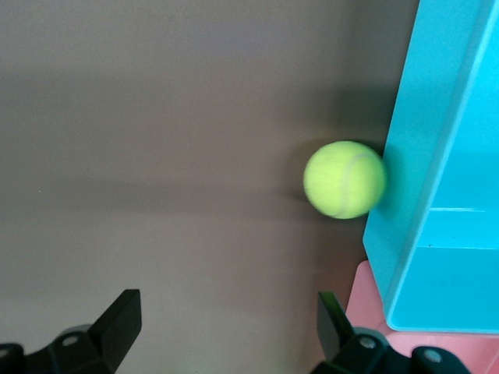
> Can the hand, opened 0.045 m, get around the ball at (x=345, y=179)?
No
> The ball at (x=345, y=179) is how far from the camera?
239 mm
